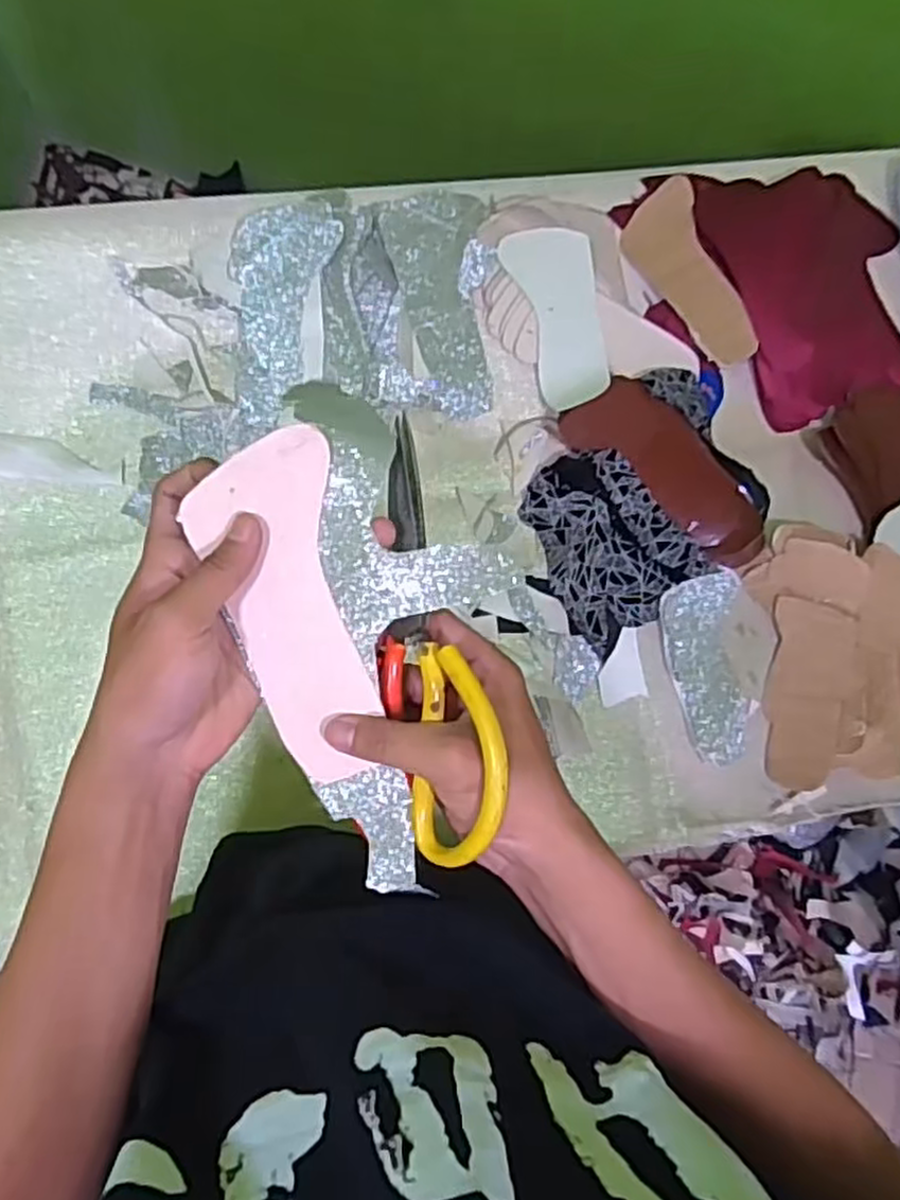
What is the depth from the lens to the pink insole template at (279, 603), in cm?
36.9
